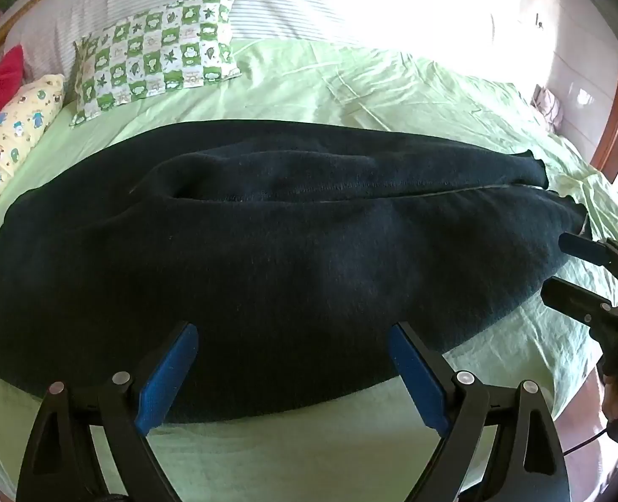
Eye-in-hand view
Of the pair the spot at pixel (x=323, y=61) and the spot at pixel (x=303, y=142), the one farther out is the spot at pixel (x=323, y=61).
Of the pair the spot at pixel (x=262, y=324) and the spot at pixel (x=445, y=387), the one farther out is the spot at pixel (x=262, y=324).
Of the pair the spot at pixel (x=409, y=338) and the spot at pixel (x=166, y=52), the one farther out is the spot at pixel (x=166, y=52).
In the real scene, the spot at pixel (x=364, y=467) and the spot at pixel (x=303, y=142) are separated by 25.9 cm, point to point.
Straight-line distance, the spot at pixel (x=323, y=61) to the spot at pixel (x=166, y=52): 30.8 cm.
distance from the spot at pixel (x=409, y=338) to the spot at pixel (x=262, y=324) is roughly 7.6 cm
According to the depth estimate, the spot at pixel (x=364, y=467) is 10.3 cm from the camera.
